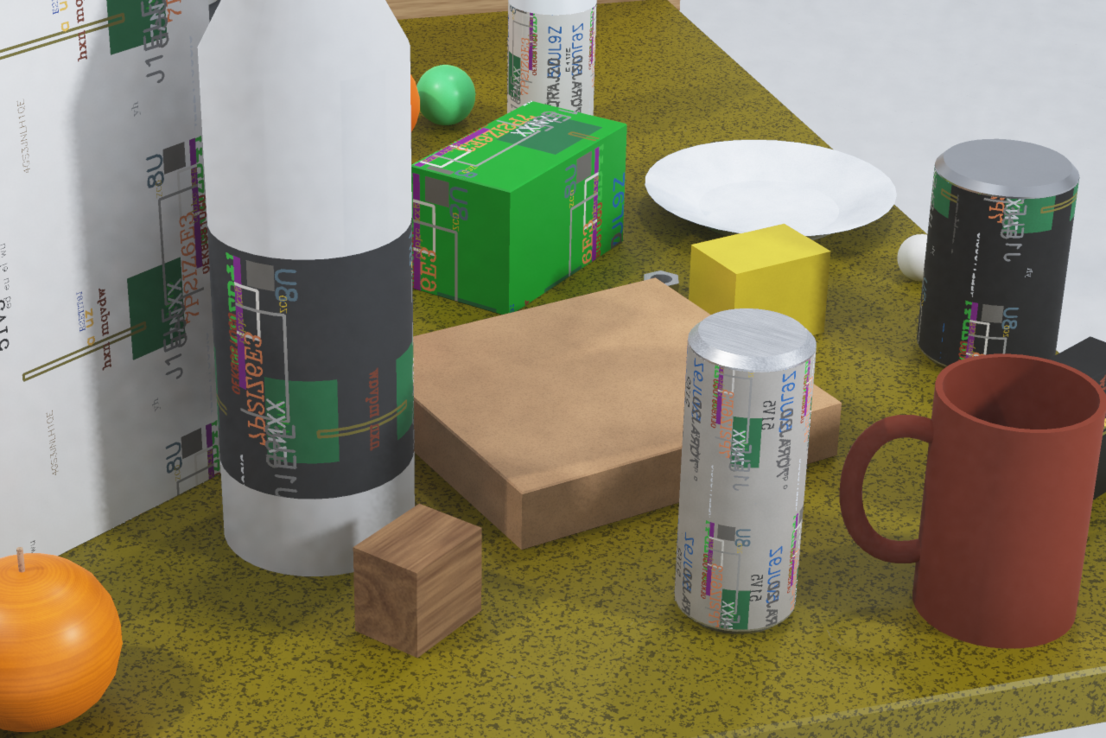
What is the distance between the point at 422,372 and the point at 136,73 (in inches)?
9.06

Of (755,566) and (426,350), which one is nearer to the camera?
(755,566)

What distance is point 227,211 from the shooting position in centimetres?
94.2

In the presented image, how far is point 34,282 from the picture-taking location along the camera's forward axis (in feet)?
3.143

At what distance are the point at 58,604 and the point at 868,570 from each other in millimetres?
365

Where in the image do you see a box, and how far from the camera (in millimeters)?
(568, 410), 1088 millimeters

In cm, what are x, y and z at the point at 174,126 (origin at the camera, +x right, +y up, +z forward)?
(-16.6, 10.6, 99.3)

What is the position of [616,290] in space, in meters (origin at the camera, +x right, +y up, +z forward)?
(0.034, 0.042, 1.209)

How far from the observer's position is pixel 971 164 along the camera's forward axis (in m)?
1.167

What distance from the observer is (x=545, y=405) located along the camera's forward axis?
1092 mm

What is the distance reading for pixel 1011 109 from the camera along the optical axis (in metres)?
4.022

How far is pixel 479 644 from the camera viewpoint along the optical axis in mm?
964

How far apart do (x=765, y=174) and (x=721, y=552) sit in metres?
0.515

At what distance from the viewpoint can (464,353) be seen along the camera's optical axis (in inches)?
44.90

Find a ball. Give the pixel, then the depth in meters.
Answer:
[446,95], 1.481 meters

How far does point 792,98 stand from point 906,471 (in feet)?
9.849

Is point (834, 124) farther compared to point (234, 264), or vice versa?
point (834, 124)

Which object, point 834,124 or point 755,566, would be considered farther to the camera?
point 834,124

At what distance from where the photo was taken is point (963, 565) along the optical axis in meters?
0.958
